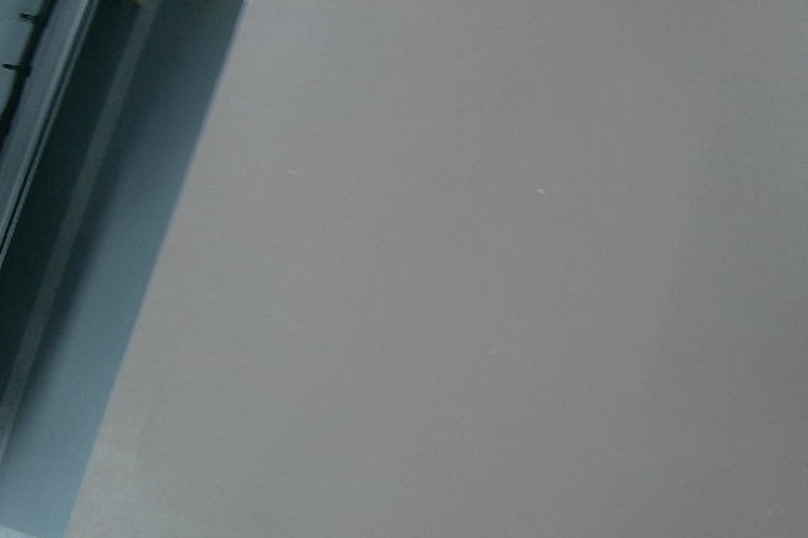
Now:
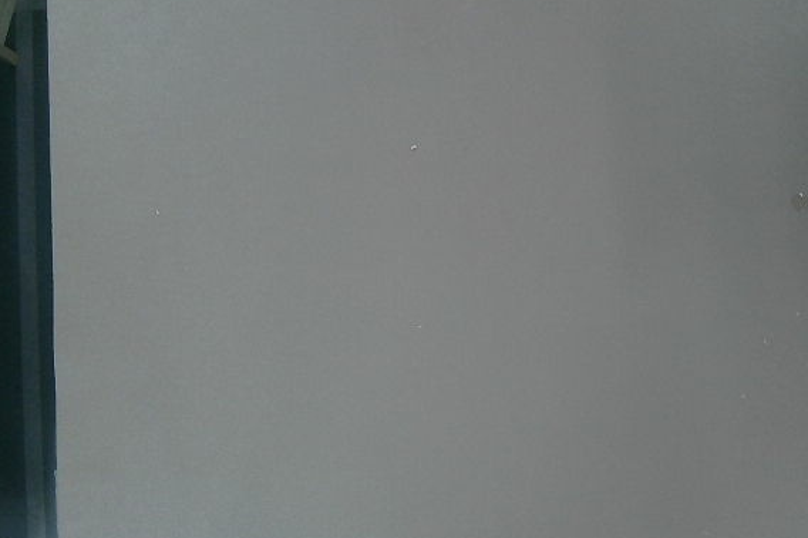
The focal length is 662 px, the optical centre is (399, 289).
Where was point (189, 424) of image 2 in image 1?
[256, 372]
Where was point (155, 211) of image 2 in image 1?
[292, 171]
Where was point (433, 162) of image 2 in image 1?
[555, 213]
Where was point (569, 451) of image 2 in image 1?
[597, 515]
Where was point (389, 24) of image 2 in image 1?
[554, 80]
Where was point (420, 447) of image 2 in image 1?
[461, 465]
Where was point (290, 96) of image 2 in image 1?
[447, 112]
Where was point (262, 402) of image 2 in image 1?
[330, 374]
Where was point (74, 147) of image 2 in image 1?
[239, 91]
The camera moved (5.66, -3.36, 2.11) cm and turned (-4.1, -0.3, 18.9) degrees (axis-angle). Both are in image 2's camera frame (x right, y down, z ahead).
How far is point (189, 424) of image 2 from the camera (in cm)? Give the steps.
Match in image 1: (256, 372)
Lens distortion: small
Without the rotation = (256, 372) rotated by (4.1, 0.3, -18.9) degrees = (287, 366)
Disparity in x = 287 - 189 = 98 px
Pixels from centre = 287 - 399 = -112 px
Depth = (focal length * move right - pixels from centre * move ahead) / disparity = (662 * 5.66 - (-112) * 2.11) / 98 = (3746.92 - (-236.32)) / 98 = 3983.24 / 98 = 40.6 cm
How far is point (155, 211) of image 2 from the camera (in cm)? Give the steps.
Match in image 1: (292, 171)
Lens distortion: small
Without the rotation = (292, 171) rotated by (4.1, 0.3, -18.9) degrees = (253, 164)
Disparity in x = 253 - 155 = 98 px
Pixels from centre = 253 - 399 = -146 px
Depth = (focal length * move right - pixels from centre * move ahead) / disparity = (662 * 5.66 - (-146) * 2.11) / 98 = (3746.92 - (-308.06)) / 98 = 4054.98 / 98 = 41.4 cm
